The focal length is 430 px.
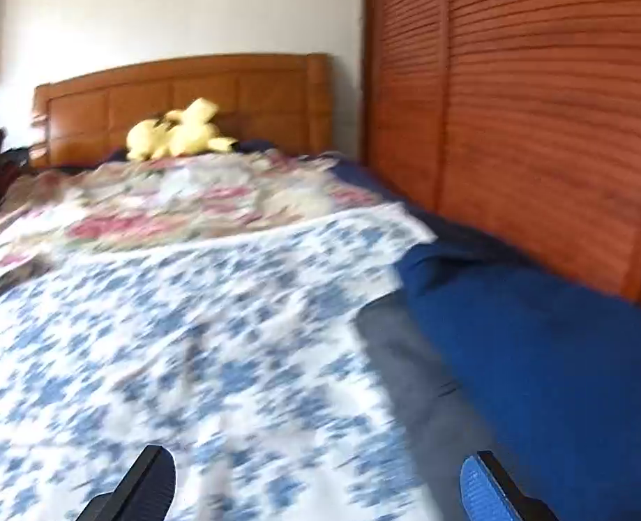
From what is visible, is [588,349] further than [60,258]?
No

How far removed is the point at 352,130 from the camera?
2.127 m

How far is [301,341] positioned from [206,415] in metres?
0.161

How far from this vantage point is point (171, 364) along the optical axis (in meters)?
0.468

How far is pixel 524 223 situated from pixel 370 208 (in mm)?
311

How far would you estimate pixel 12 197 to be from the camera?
1.417 metres

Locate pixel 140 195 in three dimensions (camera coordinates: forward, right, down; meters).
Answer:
(1.422, -0.630, -0.248)

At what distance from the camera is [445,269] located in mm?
355

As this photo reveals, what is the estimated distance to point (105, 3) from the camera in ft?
5.479

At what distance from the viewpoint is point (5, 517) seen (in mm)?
235

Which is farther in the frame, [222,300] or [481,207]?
[481,207]

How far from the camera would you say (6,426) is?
350 mm

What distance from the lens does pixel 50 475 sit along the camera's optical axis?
29.4cm

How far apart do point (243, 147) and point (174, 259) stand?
106.7cm

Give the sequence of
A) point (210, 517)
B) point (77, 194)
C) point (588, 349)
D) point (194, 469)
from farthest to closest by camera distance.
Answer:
point (77, 194), point (194, 469), point (210, 517), point (588, 349)

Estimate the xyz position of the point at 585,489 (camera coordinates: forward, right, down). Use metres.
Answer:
(0.137, 0.114, 0.092)

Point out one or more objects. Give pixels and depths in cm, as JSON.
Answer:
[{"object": "folded blue garment", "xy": [593, 376], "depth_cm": 18.3}]

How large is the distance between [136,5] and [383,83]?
50.68 inches
